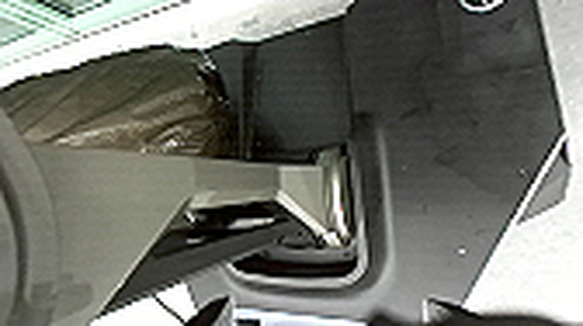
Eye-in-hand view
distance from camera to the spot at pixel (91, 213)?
Approximately 12.9cm.
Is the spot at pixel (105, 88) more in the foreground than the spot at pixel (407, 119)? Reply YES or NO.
YES.
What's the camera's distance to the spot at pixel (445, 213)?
Approximately 36.1cm.
